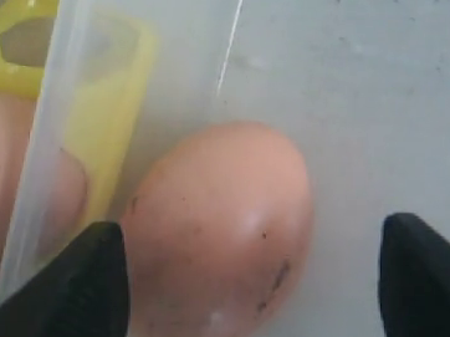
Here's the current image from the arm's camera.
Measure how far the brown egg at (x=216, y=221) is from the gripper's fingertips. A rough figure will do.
1 centimetre.
